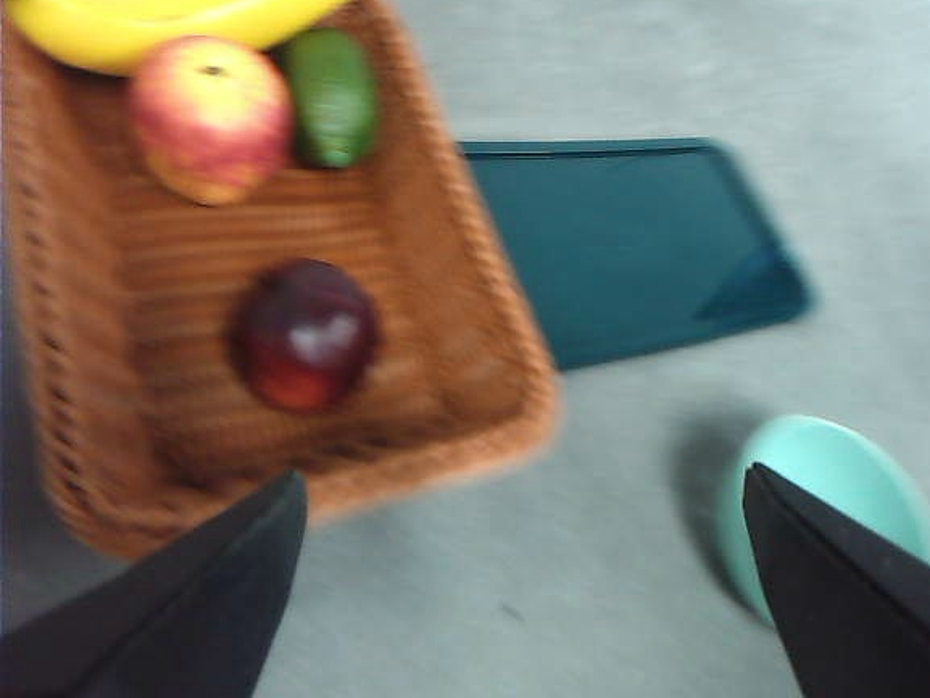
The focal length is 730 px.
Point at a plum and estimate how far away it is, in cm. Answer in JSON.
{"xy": [303, 336], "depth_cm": 29.1}
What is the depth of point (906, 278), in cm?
60.2
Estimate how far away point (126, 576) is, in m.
0.088
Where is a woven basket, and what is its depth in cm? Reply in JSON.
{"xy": [485, 329], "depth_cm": 35.1}
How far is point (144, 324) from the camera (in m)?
0.325
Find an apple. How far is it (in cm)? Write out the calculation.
Pixel: (211, 118)
Edges: (210, 37), (210, 203)
Apparent size = 203 - 37 = 166 px
True size ≈ 7.4 cm
Depth = focal length * true size / apparent size = 730 * 7.4 / 166 = 32.5 cm
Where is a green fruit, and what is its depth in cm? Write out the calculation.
Pixel: (334, 94)
Edges: (315, 27), (349, 167)
Apparent size = sqrt((349 - 315)^2 + (167 - 27)^2) = 144 px
True size ≈ 7.5 cm
Depth = focal length * true size / apparent size = 730 * 7.5 / 144 = 38.0 cm
